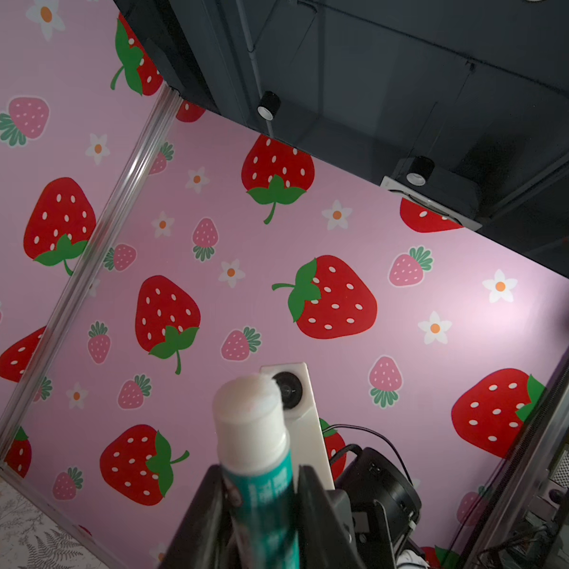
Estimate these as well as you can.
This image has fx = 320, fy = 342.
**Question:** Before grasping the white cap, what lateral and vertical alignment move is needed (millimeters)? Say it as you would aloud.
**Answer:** five millimetres to the left / thirty-five millimetres up

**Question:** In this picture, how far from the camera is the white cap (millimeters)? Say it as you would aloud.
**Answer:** seventy millimetres

